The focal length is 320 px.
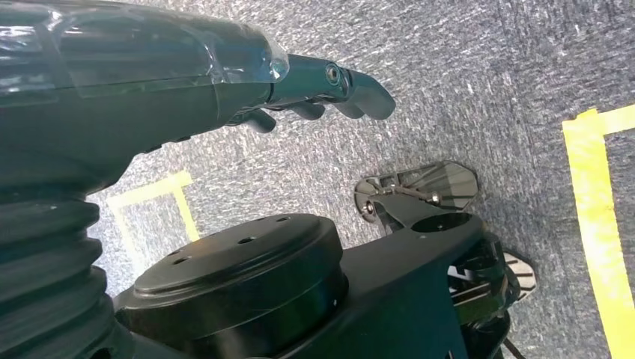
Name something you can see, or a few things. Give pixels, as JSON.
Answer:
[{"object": "grey carpet", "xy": [479, 81]}]

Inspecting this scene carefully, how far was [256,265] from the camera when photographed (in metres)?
0.125

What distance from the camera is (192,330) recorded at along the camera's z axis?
4.72 inches

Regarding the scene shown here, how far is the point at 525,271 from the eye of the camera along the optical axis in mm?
474

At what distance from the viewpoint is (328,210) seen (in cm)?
63.0
